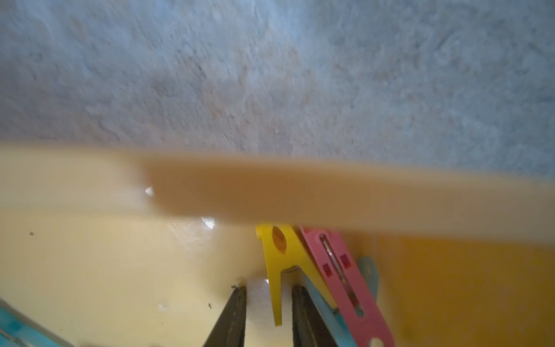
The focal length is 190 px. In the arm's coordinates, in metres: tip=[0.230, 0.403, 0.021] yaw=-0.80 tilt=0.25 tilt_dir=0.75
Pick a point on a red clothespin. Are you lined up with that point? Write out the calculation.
Red clothespin: at (342, 270)
Spot straight below the gripper: (271, 293)
Error right in the picture: about 0.028 m
Error up in the picture: about 0.022 m
Picture right, in the arm's axes = (cos(yaw), sin(yaw)) = (cos(-0.80), sin(-0.80)) = (0.697, -0.717)
Picture up, in the arm's axes = (-sin(yaw), cos(yaw)) = (0.717, 0.697)
Move = error right * picture right + error up * picture up = 0.028 * (0.697, -0.717) + 0.022 * (0.717, 0.697) = (0.035, -0.005) m
Target = tip + move = (0.230, 0.403) + (0.035, -0.005) = (0.265, 0.398) m
Length of the move = sqrt(0.035^2 + (-0.005)^2) = 0.035 m
Lined up (within 0.02 m)? 0.035 >= 0.02, so no
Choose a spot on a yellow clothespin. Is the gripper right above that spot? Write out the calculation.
Yellow clothespin: at (282, 256)
Spot straight below the gripper: (271, 293)
Error right in the picture: about 0.005 m
Error up in the picture: about 0.023 m
Picture right, in the arm's axes = (cos(yaw), sin(yaw)) = (cos(-0.80), sin(-0.80)) = (0.697, -0.717)
Picture up, in the arm's axes = (-sin(yaw), cos(yaw)) = (0.717, 0.697)
Move = error right * picture right + error up * picture up = 0.005 * (0.697, -0.717) + 0.023 * (0.717, 0.697) = (0.020, 0.012) m
Target = tip + move = (0.230, 0.403) + (0.020, 0.012) = (0.250, 0.415) m
Length of the move = sqrt(0.020^2 + 0.012^2) = 0.023 m
Lined up (within 0.02 m)? 0.023 >= 0.02, so no
